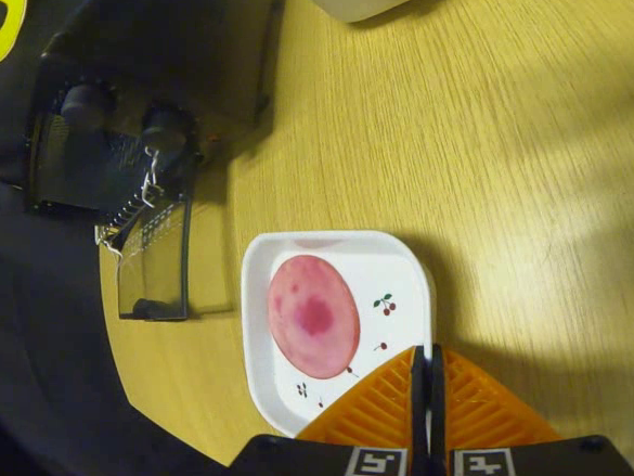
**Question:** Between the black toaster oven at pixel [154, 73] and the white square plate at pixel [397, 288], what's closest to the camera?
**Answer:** white square plate

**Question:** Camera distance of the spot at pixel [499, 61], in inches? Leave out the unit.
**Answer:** 5.8

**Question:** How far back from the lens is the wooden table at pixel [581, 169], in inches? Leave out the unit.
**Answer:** 4.5

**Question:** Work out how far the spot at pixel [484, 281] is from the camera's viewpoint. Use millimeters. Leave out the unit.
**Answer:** 142

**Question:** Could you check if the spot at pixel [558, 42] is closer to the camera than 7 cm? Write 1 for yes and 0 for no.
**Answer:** 0

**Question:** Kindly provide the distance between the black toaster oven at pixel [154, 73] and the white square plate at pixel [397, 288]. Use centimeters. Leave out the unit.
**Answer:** 21.9

